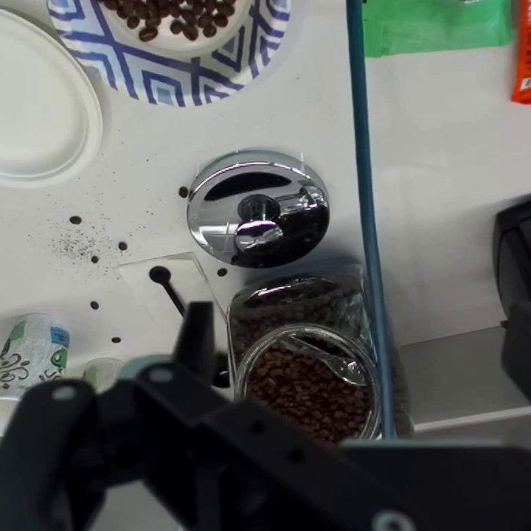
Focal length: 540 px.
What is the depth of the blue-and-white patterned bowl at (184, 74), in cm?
34.8
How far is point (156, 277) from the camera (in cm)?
55.5
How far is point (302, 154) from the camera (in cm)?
44.9
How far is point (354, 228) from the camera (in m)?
0.509
